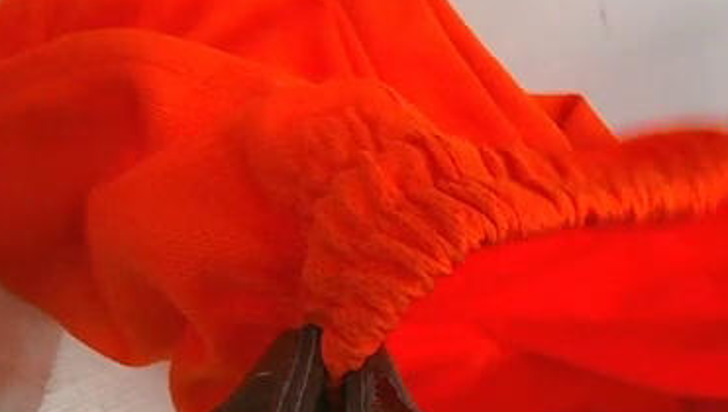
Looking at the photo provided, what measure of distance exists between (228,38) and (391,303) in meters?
0.180

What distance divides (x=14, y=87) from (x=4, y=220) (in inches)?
1.58

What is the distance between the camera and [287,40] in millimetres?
298

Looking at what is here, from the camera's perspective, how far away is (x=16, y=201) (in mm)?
251

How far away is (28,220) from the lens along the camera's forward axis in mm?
253

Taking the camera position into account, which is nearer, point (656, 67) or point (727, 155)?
point (727, 155)

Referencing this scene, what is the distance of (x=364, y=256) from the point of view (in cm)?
13.0

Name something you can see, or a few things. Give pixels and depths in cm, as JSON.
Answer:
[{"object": "bunched orange waistband", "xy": [407, 218], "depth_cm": 12.9}]

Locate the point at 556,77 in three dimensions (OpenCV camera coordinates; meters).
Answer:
(0.085, -0.057, 0.382)

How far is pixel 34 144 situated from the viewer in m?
0.244

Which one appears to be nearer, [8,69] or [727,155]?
[727,155]

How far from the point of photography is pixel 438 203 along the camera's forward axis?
129mm

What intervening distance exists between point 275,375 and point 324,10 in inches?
8.39

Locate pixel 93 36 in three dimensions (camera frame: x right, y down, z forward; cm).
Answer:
(-7.4, -4.6, 23.4)

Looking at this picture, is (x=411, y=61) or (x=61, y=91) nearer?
(x=61, y=91)

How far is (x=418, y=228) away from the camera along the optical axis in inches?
5.01

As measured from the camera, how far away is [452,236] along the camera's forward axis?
126 millimetres

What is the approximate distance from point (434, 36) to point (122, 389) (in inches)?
6.89
